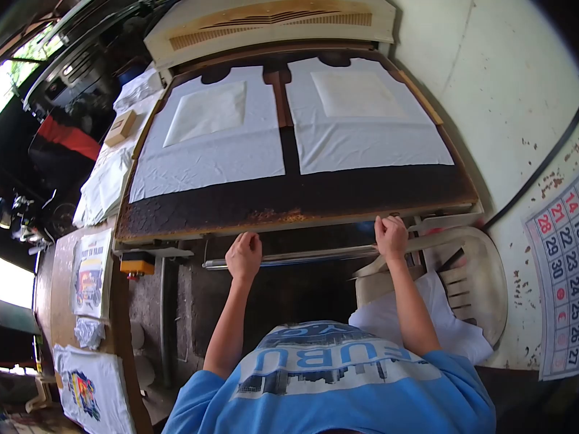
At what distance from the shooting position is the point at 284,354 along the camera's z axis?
0.840 ft

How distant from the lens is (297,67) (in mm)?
886

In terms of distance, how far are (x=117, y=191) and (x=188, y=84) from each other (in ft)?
2.127

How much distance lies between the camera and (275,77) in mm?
852

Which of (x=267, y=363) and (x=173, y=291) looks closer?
(x=267, y=363)

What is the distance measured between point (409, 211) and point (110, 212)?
124.5 centimetres

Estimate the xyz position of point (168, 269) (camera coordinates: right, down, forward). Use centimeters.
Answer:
(-90.0, 38.5, 145.3)

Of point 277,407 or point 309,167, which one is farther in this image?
point 309,167

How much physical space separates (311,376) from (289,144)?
0.617m

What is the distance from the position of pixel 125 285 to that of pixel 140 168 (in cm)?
52.4

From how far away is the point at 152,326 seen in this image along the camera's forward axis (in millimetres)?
1311

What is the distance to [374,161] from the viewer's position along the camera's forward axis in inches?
24.63

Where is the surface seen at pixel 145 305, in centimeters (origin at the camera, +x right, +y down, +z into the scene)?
(-113.2, 68.9, 138.5)

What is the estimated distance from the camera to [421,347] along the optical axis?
29.2 cm

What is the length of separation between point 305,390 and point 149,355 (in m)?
1.692

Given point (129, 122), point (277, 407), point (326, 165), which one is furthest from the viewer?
point (129, 122)

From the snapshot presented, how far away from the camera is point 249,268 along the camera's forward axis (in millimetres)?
483

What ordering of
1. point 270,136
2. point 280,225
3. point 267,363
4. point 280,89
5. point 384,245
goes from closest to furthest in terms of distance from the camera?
point 267,363 → point 384,245 → point 280,225 → point 270,136 → point 280,89

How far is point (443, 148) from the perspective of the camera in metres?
0.635

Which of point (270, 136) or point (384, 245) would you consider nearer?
point (384, 245)

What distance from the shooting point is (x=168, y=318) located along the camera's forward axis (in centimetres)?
129.7

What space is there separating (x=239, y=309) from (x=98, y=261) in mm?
838

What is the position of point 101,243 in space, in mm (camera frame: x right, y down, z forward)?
(-879, 111, 761)
